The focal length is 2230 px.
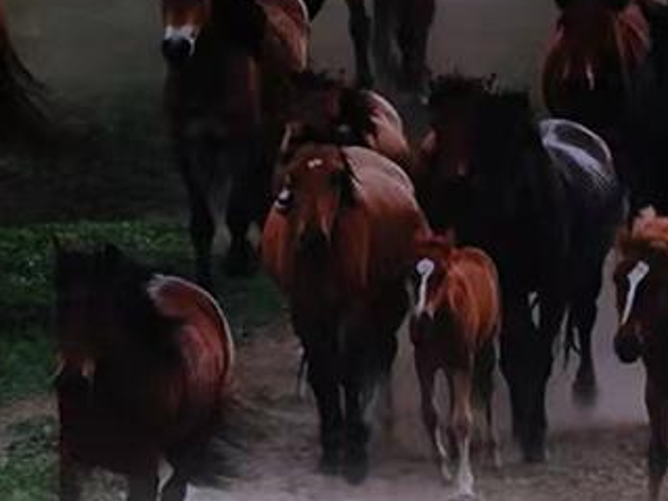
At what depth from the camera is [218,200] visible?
1024 centimetres

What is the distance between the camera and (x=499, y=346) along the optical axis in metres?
10.1

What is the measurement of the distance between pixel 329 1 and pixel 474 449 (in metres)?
2.15

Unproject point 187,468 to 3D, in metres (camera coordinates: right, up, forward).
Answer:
(-0.67, -0.99, 10.08)

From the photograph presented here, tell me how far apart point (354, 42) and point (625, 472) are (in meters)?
2.31

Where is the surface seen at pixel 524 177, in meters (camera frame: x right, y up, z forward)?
(0.87, 0.33, 10.19)

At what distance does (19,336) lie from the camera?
10.2 m

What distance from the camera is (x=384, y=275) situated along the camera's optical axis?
10.2 metres

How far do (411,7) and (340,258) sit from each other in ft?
3.93

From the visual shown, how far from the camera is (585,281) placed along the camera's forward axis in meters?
10.2

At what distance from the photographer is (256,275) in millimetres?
10201

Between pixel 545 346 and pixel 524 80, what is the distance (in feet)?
4.00

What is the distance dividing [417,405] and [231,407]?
85 cm

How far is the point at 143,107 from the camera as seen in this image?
10288mm

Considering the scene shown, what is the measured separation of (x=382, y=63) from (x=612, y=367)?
174 cm

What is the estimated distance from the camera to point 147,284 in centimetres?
1019

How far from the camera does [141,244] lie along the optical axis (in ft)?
33.5

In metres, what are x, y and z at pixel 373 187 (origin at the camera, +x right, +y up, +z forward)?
(0.18, 0.29, 10.19)
